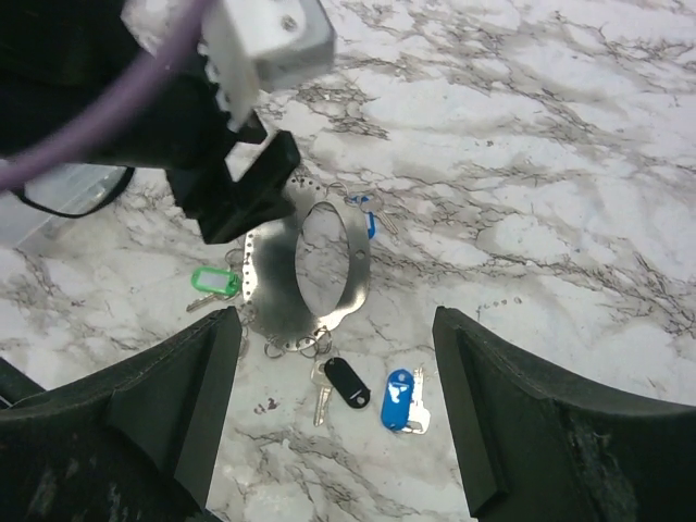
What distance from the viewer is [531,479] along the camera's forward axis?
0.07 m

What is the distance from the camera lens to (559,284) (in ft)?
1.23

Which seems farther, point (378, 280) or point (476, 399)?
point (378, 280)

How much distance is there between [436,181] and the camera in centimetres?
42.5

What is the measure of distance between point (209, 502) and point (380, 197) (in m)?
0.31

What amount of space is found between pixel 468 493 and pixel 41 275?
0.47 meters

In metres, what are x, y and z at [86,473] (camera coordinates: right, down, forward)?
(-0.041, 0.033, 0.065)

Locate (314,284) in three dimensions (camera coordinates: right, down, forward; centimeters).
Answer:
(-3.4, 1.9, 39.7)

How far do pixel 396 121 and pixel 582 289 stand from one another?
0.25m

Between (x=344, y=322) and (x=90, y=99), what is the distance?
0.836 feet

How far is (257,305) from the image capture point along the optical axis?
0.40m

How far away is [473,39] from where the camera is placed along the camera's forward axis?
490 millimetres

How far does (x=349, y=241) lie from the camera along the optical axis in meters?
0.41

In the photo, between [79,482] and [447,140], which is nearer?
[79,482]

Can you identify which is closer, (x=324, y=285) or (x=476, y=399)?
(x=476, y=399)

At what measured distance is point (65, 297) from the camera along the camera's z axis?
0.42 m

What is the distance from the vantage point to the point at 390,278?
39.2 cm

